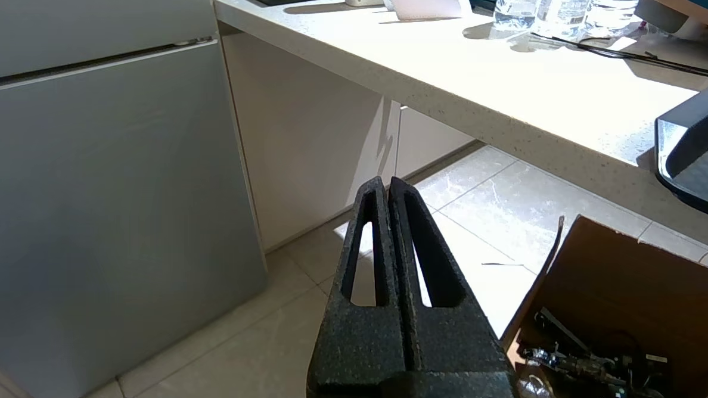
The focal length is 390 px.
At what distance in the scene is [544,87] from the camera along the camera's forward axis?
1.489 ft

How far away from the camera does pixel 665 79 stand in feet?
1.537

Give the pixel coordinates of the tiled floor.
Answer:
(495, 207)

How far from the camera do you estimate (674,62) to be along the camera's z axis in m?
0.512

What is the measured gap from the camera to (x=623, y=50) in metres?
0.557

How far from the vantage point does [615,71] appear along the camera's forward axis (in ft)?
1.619

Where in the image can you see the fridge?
[102, 194]

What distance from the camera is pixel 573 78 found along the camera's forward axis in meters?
0.477
